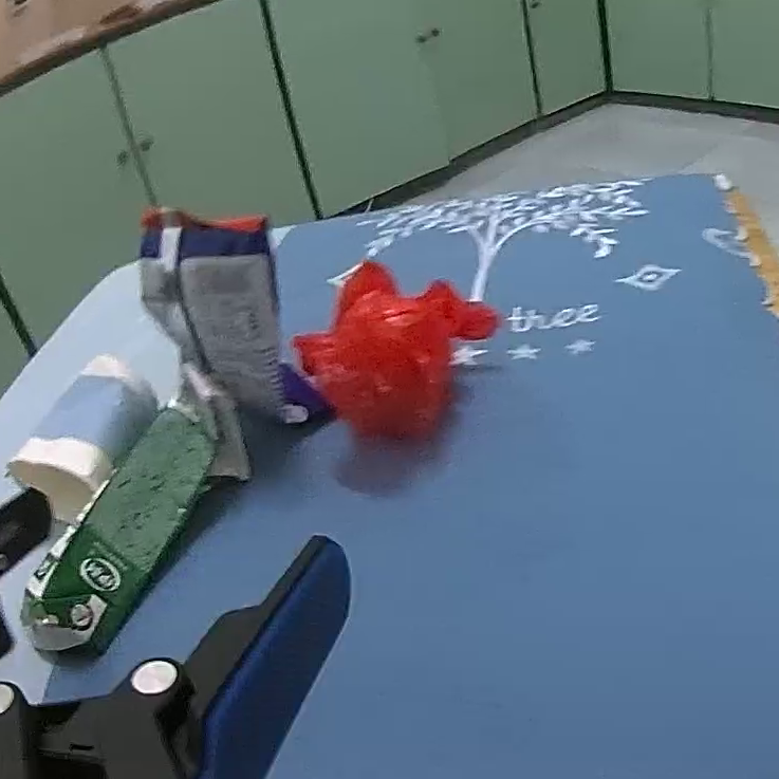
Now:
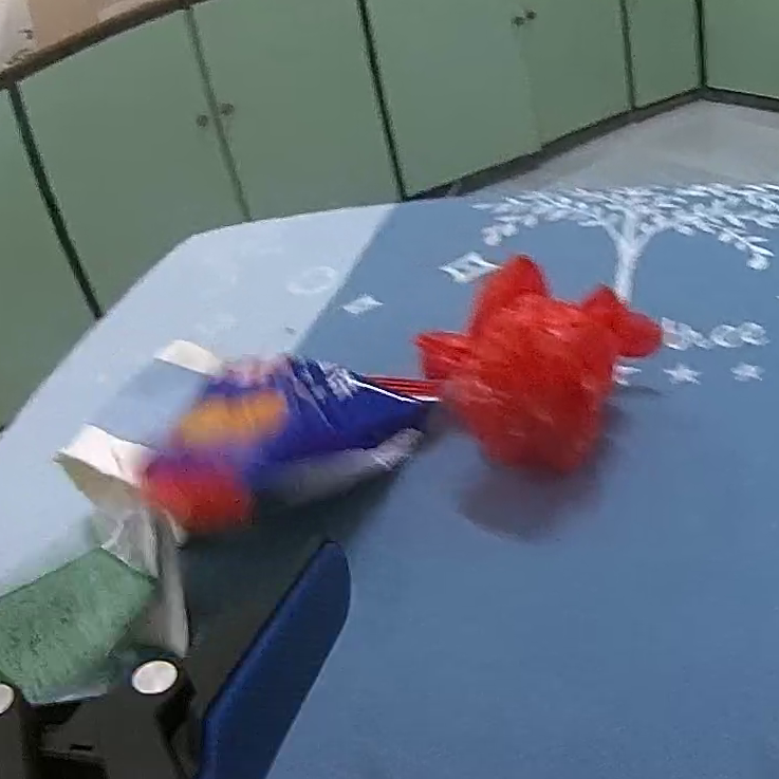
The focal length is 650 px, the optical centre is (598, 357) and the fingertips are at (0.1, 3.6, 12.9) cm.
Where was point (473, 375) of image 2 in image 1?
[333, 364]
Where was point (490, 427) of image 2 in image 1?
[349, 406]
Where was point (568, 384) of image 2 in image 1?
[405, 362]
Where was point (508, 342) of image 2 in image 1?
[354, 332]
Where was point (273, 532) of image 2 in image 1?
[194, 515]
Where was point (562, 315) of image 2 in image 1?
[398, 305]
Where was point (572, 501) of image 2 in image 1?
[424, 469]
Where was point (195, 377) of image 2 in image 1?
[115, 384]
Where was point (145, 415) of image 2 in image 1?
[76, 422]
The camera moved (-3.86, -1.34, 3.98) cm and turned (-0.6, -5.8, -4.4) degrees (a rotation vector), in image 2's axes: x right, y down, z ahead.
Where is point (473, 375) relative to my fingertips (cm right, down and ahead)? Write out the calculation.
In image 1: (333, 364)
Lens distortion: too large to triangulate
Estimated depth ≈ 20.6 cm
Right of the camera = (x - centre x) * depth / focal length = (473 - 598) * 20.6 / 650 = -4.0 cm
Down from the camera = (y - centre y) * depth / focal length = (375 - 357) * 20.6 / 650 = 0.6 cm
Offset = (right, down, depth) - fingertips = (-4.0, 0.6, 20.6) - (0.1, 3.6, 12.9) = (-4.1, -3.0, 7.7) cm
Would the fingertips close on that exact spot? no
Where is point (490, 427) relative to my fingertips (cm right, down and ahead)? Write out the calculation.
In image 1: (349, 406)
Lens distortion: too large to triangulate
Estimated depth ≈ 20.4 cm
Right of the camera = (x - centre x) * depth / focal length = (490 - 598) * 20.4 / 650 = -3.4 cm
Down from the camera = (y - centre y) * depth / focal length = (427 - 357) * 20.4 / 650 = 2.2 cm
Offset = (right, down, depth) - fingertips = (-3.4, 2.2, 20.4) - (0.1, 3.6, 12.9) = (-3.5, -1.4, 7.5) cm
Would the fingertips close on that exact spot? no
